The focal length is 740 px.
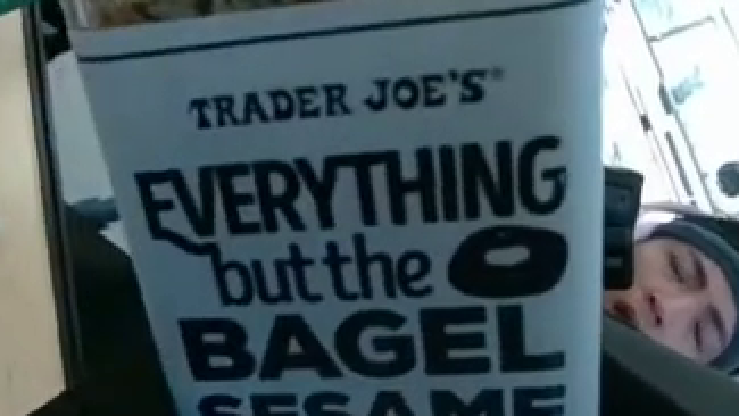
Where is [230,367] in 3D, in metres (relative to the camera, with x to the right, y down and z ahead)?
(-0.013, 0.015, 0.070)

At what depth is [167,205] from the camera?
63 mm

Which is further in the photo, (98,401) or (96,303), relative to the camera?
(96,303)

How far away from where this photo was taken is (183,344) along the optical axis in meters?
0.069

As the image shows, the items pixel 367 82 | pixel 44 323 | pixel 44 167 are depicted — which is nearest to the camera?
pixel 367 82

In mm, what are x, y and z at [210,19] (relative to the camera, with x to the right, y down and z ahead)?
(-12, -15, 56)

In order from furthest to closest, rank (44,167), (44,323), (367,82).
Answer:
(44,167)
(44,323)
(367,82)

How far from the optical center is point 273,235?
6.4cm

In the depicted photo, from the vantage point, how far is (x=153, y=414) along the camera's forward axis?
0.070 meters

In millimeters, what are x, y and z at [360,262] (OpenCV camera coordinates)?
(-1, 5, 64)

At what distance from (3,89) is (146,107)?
1.356ft

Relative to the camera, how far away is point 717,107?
3.159 m

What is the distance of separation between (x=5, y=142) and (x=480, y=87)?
410mm

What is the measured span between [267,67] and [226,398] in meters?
0.034

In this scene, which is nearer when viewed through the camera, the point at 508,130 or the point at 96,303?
the point at 508,130

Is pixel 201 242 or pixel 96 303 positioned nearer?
pixel 201 242

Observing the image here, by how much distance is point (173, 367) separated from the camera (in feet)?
0.232

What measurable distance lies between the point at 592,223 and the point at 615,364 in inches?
1.11

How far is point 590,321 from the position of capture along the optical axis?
0.220 feet

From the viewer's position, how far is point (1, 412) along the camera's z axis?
33.6 centimetres

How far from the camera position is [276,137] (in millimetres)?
60
